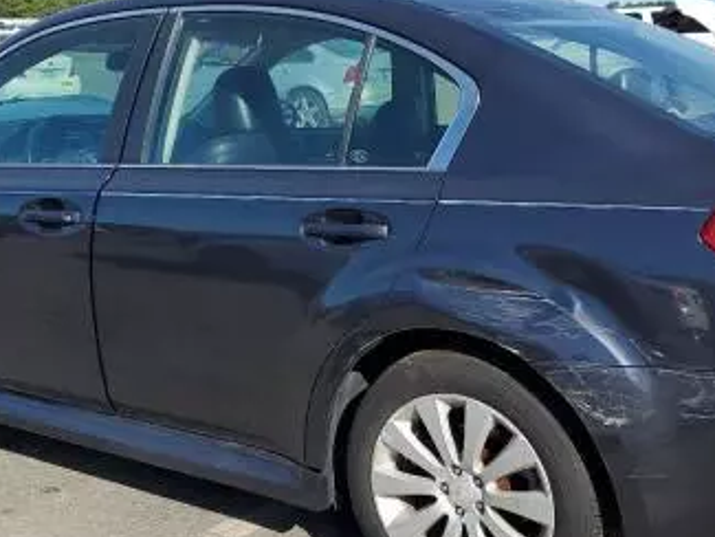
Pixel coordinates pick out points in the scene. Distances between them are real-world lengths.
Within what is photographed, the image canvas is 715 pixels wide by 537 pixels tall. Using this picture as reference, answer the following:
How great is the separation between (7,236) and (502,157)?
1.76m

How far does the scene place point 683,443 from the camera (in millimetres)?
2847

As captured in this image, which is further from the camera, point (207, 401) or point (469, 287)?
point (207, 401)

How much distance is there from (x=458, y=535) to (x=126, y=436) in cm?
119

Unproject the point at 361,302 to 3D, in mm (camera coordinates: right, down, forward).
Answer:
(12, 88, 3228)

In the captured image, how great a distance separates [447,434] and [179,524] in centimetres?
118

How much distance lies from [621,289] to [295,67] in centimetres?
131

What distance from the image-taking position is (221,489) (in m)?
4.27

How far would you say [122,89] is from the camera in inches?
156

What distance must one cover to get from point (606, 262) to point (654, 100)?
53cm

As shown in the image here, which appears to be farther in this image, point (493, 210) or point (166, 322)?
point (166, 322)

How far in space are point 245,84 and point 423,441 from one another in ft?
4.09

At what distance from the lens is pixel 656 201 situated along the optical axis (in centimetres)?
288

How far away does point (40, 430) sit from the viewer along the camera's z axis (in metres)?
4.14

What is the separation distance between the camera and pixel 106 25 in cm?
409

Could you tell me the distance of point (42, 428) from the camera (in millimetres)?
4125

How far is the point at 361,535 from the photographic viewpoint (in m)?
3.84

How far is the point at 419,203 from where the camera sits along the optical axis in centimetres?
320

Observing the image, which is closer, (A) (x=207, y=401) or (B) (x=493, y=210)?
(B) (x=493, y=210)

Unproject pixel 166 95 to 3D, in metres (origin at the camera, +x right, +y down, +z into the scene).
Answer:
(-0.58, -0.53, 3.87)

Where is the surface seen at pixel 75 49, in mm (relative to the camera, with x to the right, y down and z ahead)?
(-925, -720, 4178)
